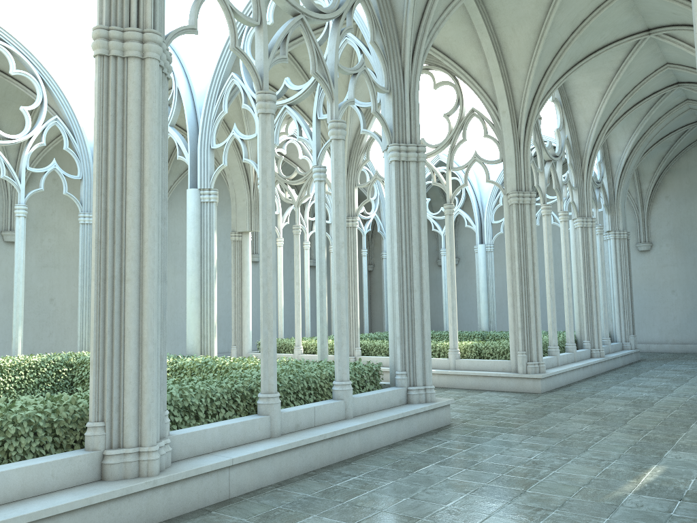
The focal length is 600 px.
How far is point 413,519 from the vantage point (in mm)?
4737

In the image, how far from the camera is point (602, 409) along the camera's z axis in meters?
9.76

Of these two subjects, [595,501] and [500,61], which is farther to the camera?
[500,61]

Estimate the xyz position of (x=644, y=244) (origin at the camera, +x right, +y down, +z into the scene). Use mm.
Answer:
(11072, -623, 22545)

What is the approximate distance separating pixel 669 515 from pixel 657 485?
845mm

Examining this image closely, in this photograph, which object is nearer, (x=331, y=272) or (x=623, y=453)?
(x=623, y=453)

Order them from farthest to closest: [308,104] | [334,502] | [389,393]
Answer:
[308,104], [389,393], [334,502]

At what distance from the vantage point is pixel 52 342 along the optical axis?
56.6 feet

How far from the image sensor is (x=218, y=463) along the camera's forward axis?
5.25 m

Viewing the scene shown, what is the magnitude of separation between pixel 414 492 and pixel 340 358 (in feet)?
7.38

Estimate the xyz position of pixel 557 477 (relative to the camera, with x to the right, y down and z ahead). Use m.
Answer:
(2.02, 2.09, 5.86)

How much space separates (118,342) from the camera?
4.91 meters

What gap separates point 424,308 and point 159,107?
478cm

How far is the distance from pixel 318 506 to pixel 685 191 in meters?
21.6

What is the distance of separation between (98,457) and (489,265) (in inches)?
736

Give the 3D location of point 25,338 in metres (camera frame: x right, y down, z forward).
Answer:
(-8.91, 2.11, 16.65)

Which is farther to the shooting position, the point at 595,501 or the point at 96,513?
the point at 595,501

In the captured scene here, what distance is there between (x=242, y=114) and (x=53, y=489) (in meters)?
13.0

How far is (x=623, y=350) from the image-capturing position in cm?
1847

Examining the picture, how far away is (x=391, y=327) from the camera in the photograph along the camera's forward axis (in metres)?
8.86

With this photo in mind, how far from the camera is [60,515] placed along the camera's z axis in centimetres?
417

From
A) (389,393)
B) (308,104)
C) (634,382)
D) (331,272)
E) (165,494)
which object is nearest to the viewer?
(165,494)

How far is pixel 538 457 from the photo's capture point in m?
6.66
